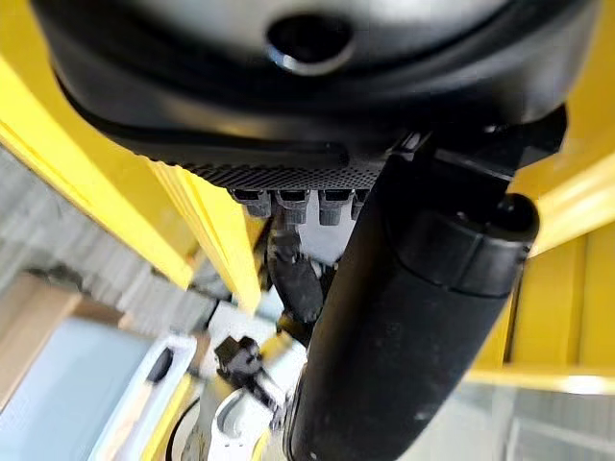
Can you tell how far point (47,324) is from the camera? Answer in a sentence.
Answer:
The range from the camera to point (47,324) is 82.0 cm.
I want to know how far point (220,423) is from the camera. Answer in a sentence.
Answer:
The image puts point (220,423) at a depth of 30.9 cm.
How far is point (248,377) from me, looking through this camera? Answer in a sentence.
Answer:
Measured from the camera, point (248,377) is 31.8 cm away.
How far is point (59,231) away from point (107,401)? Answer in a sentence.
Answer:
The direct distance between point (59,231) and point (107,401) works out to 54.1 cm.
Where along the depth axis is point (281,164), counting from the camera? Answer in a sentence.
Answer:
From the lens, point (281,164) is about 7.0 cm away.
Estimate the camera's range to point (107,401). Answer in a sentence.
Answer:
The camera is separated from point (107,401) by 80.2 cm.
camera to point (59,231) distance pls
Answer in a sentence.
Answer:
Looking through the camera, point (59,231) is about 91.8 cm away.
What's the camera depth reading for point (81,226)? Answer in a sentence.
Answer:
The image puts point (81,226) at a depth of 98.8 cm.
